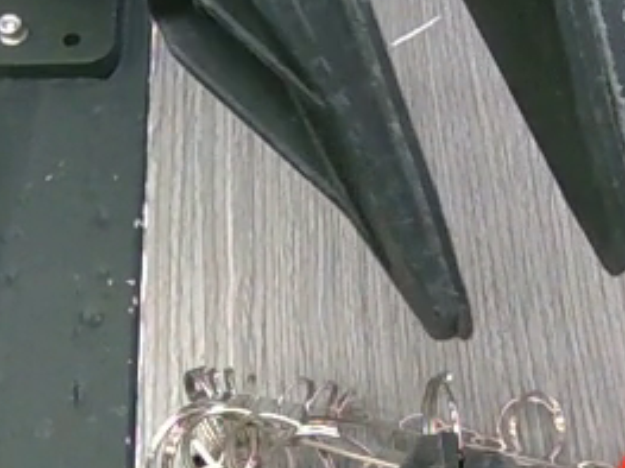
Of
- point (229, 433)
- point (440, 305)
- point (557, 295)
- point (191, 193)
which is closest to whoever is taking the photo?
point (440, 305)

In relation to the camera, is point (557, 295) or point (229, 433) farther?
point (557, 295)

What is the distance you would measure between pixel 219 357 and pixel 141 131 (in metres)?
0.093

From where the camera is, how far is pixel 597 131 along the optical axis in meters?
0.137

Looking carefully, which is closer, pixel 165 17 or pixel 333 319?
pixel 165 17

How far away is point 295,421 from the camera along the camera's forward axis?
282 millimetres

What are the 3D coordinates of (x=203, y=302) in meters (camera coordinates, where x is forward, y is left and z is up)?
(0.317, 0.035, -0.023)

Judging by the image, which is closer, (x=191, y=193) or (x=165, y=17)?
(x=165, y=17)

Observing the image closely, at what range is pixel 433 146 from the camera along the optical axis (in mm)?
343

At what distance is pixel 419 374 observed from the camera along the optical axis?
0.299 m

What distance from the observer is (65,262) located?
1.076 ft

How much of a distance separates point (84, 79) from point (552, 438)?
0.698 ft

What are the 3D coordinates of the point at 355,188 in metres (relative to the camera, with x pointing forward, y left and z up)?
(0.145, -0.007, 0.007)

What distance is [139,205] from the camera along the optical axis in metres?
0.338

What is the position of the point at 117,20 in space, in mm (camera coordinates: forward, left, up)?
(372, 70, 77)

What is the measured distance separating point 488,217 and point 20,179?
0.530 feet

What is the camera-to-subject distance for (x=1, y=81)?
0.366 meters

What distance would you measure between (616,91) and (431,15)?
0.246 meters

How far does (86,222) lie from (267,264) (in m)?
0.063

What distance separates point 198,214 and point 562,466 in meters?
0.151

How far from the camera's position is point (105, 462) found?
292 mm

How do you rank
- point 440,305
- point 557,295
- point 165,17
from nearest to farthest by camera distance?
point 440,305 < point 165,17 < point 557,295

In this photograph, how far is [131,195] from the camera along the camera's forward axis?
340 millimetres
